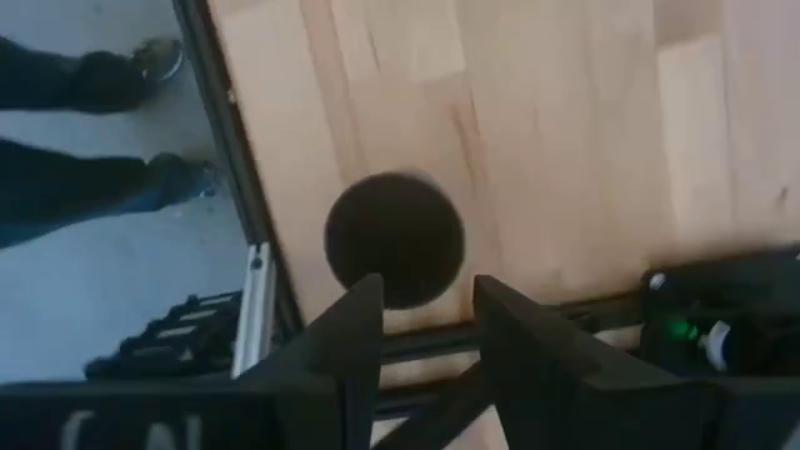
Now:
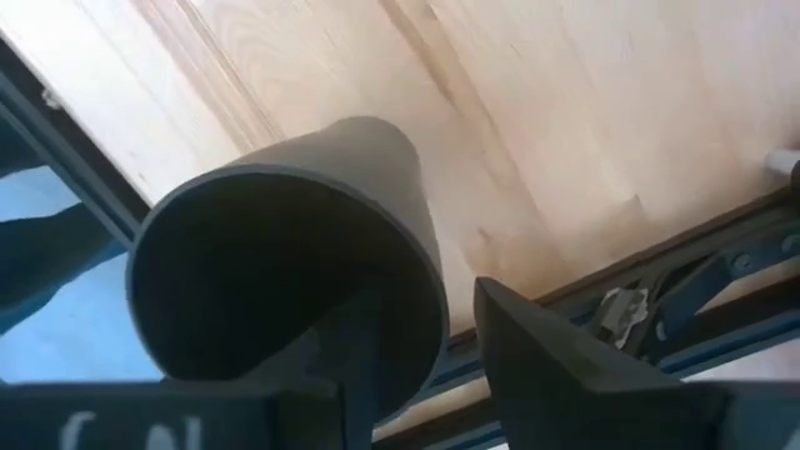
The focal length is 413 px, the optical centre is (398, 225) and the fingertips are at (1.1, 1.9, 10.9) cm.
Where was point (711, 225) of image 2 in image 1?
[597, 298]
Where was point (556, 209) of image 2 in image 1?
[513, 263]
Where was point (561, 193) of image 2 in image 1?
[519, 254]
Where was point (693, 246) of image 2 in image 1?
[583, 306]
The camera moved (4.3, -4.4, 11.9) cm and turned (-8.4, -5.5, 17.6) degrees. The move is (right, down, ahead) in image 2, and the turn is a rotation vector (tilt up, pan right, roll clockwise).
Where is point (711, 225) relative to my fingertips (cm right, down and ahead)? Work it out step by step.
Match in image 1: (597, 298)
Lens distortion: small
With the camera's turn undone = (597, 298) rotated by (8.4, 5.5, -17.6) degrees = (651, 167)
Disparity in x = 651 - 711 = -60 px
Pixels from centre = 651 - 398 = 253 px
Depth = (focal length · move right - pixels from centre · move ahead) / disparity = (413 · 4.3 - 253 · 11.9) / (-60) = (1775.9 - 3010.7) / (-60) = -1234.8 / (-60) = 20.6 cm
Right of the camera ≈ 15.8 cm
Down from the camera ≈ 0.0 cm
Offset = (right, down, depth) - fingertips = (15.8, 0.0, 20.6) - (1.1, 1.9, 10.9) = (14.7, -1.9, 9.7) cm
Between the fingers? no
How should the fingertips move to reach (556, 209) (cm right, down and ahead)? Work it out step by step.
Match in image 1: (513, 263)
Lens distortion: small
With the camera's turn undone = (513, 263) rotated by (8.4, 5.5, -17.6) degrees = (554, 159)
Disparity in y = 159 - 209 = -50 px
Pixels from centre = 159 - 225 = -66 px
Depth = (focal length · move down - pixels from centre · move ahead) / disparity = (413 · (-4.4) - (-66) · 11.9) / (-50) = (-1817.2 - (-785.4)) / (-50) = -1031.8 / (-50) = 20.6 cm
Right of the camera = (x - centre x) · depth / focal length = (556 - 398) · 20.6 / 413 = 7.9 cm
Down from the camera = (y - centre y) · depth / focal length = (209 - 225) · 20.6 / 413 = -0.8 cm
Offset = (right, down, depth) - fingertips = (7.9, -0.8, 20.6) - (1.1, 1.9, 10.9) = (6.8, -2.7, 9.7) cm
Between the fingers? no
